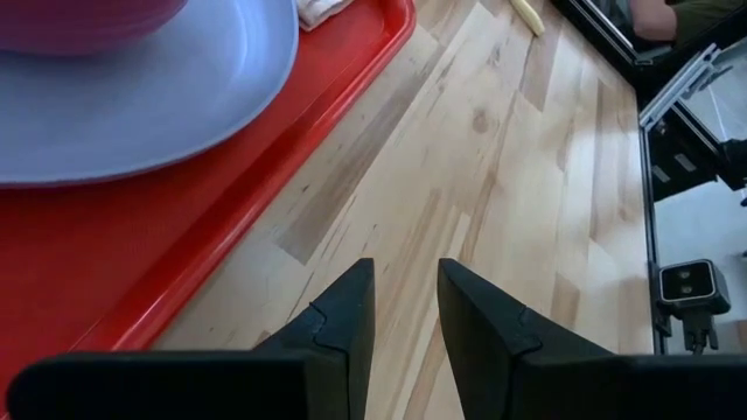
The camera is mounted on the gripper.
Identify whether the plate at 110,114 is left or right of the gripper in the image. Left
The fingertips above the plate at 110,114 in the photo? No
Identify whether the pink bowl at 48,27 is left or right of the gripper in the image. Left
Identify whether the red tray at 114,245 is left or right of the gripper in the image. Left
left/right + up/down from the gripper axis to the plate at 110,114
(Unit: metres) Left 0.139 m / up 0.038 m
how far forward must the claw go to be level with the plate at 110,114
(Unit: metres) 0.090 m
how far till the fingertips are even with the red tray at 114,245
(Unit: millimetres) 52 mm
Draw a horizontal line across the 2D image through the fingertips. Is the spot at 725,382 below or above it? Below
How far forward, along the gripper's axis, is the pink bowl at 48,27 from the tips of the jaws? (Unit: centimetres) 4.7 cm
